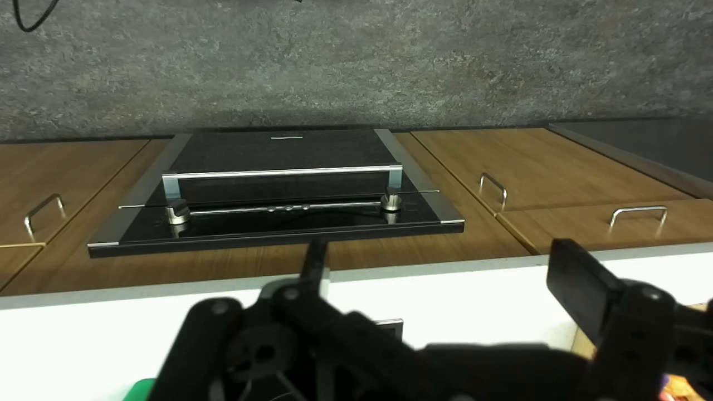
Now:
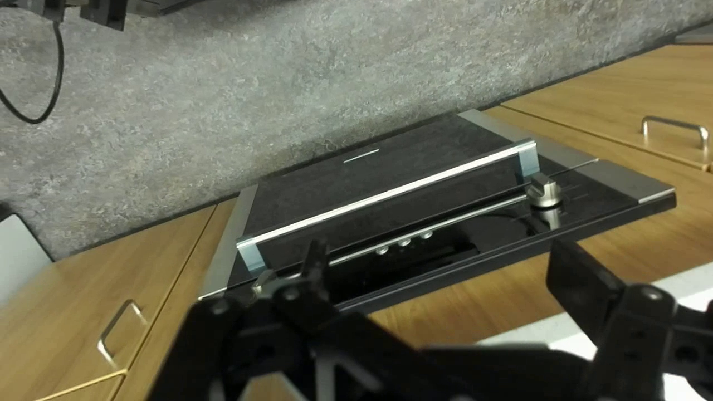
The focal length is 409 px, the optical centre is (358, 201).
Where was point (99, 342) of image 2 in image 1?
[25, 218]
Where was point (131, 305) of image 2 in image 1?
[57, 199]
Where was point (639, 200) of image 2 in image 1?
[441, 221]
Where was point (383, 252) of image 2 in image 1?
[271, 210]
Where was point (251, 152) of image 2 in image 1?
[194, 104]
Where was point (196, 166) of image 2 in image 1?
[140, 100]
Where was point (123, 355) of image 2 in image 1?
[42, 234]
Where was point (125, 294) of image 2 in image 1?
[51, 190]
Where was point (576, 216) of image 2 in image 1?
[403, 221]
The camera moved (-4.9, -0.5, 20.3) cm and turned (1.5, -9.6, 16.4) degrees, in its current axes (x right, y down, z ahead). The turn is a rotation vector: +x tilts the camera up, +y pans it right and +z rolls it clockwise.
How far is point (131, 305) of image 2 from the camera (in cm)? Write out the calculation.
Same point in image 1: (57, 199)
Lens distortion: small
Corrected for the turn = (57, 199) rotated by (-1.5, 9.6, -16.4) degrees = (162, 277)
Parallax in x = 162 − 131 = 31 px
Pixels from centre = 162 − 358 = -196 px
Depth = (focal length × move right − pixels from centre × move ahead) ÷ parallax = (409 × (-4.9) − (-196) × 20.3) ÷ 31 = (-2004.1 − (-3978.8)) ÷ 31 = 1974.7 ÷ 31 = 63.7 cm
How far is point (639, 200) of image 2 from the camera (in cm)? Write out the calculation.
Same point in image 1: (441, 221)
Lens distortion: small
Corrected for the turn = (441, 221) rotated by (-1.5, 9.6, -16.4) degrees = (519, 197)
Parallax in x = 519 − 639 = -120 px
Pixels from centre = 519 − 358 = 161 px
Depth = (focal length × move right − pixels from centre × move ahead) ÷ parallax = (409 × (-4.9) − 161 × 20.3) ÷ (-120) = (-2004.1 − 3268.3) ÷ (-120) = -5272.4 ÷ (-120) = 43.9 cm
